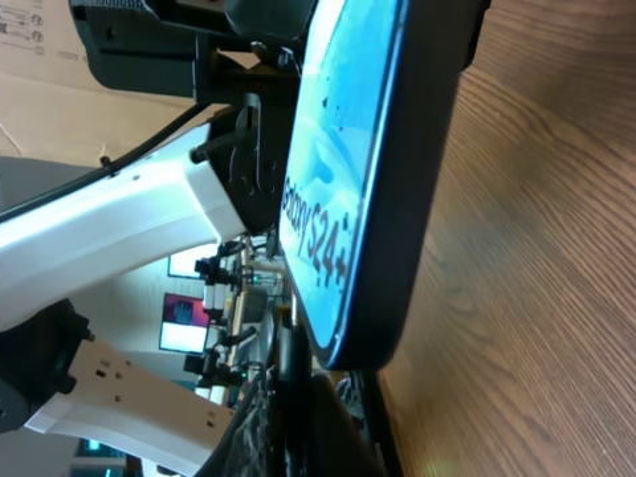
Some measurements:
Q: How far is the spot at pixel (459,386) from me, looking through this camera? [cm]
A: 37.5 cm
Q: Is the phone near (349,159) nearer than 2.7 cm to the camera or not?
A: no
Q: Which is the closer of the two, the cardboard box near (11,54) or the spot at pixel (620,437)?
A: the spot at pixel (620,437)
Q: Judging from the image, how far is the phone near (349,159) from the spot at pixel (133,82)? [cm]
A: 18.7 cm
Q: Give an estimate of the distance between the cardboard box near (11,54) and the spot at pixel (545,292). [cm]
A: 82.6 cm
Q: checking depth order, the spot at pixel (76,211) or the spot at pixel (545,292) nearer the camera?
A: the spot at pixel (76,211)
